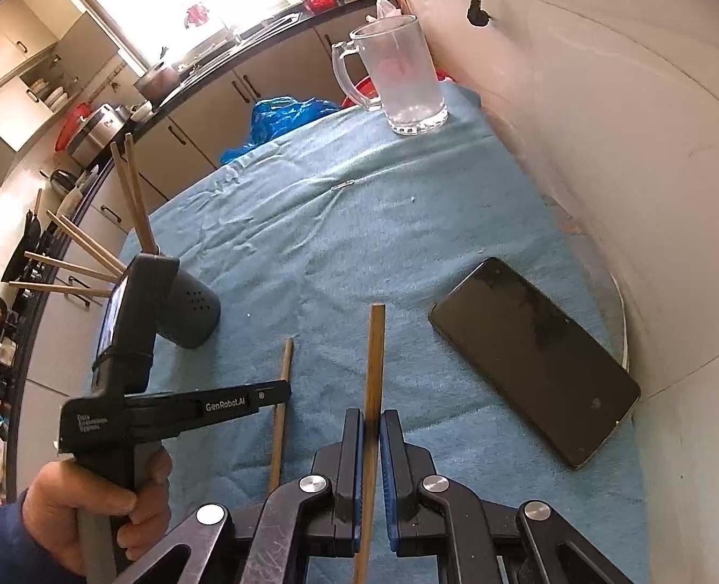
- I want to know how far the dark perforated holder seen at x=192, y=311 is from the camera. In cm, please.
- That's 31.2 cm.
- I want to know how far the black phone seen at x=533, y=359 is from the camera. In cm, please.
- That's 20.2 cm.
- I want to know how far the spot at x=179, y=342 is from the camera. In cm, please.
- That's 32.4 cm.
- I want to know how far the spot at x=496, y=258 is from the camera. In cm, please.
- That's 25.1 cm.
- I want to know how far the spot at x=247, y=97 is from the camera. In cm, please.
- That's 119.9 cm.
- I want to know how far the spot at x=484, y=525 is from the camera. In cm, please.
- That's 5.6 cm.
